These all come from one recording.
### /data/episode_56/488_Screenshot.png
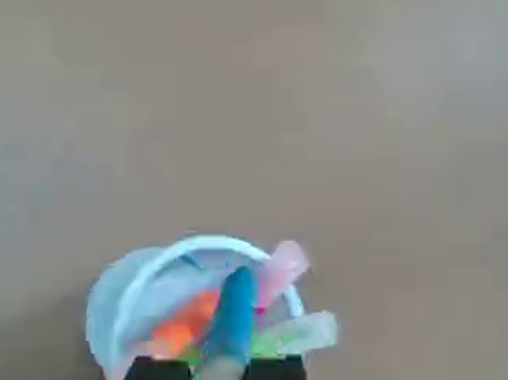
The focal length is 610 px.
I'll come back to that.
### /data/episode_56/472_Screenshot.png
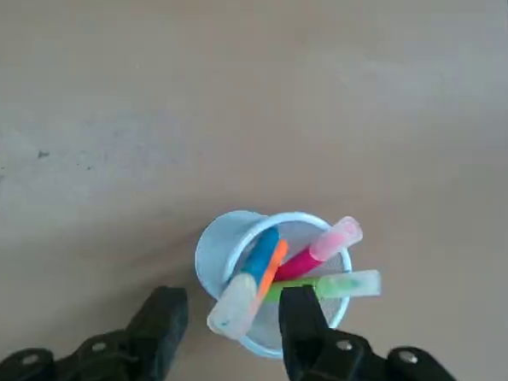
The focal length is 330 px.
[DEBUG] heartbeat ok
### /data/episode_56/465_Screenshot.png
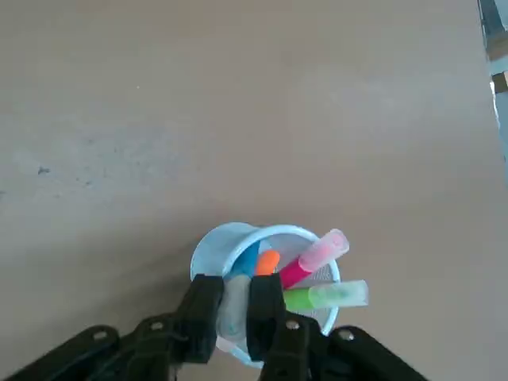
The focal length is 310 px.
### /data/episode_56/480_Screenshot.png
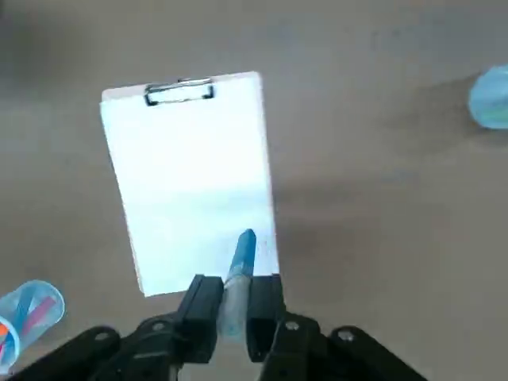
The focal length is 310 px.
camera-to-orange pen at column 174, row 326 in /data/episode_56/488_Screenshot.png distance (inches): 10.9
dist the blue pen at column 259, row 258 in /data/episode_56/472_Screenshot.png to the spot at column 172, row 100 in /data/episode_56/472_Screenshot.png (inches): 5.9
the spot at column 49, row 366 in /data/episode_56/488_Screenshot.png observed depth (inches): 12.7
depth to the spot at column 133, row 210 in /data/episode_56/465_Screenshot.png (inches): 9.8
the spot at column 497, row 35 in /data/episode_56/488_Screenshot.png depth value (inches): 19.1
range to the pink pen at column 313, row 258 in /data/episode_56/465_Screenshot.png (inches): 8.0
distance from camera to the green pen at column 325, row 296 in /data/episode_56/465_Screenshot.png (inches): 7.9
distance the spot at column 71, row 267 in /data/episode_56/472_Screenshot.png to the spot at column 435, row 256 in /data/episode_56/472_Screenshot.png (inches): 14.5
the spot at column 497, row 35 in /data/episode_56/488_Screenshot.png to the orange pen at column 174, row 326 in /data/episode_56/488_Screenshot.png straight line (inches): 14.3
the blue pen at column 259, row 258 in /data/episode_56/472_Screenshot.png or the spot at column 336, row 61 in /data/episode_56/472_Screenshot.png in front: blue pen at column 259, row 258 in /data/episode_56/472_Screenshot.png
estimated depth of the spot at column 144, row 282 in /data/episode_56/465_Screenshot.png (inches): 9.9
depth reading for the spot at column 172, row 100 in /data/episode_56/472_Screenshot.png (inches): 10.6
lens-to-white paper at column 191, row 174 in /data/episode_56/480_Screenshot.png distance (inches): 17.3
